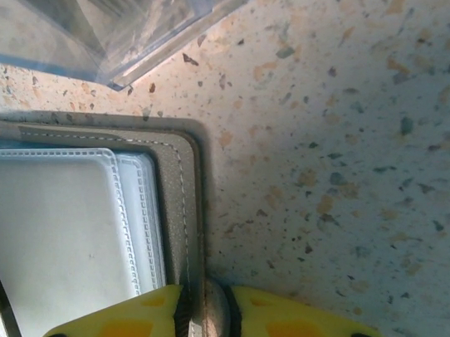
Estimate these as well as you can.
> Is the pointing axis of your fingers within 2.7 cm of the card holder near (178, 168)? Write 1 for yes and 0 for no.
0
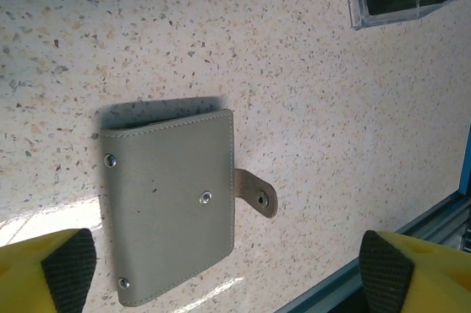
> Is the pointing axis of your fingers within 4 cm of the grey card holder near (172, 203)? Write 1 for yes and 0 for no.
0
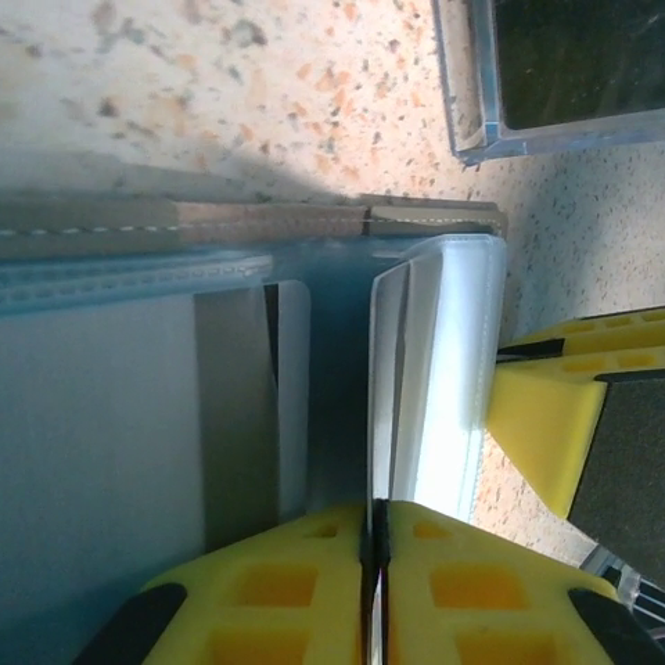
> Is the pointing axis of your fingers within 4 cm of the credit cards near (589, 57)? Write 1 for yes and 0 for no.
0
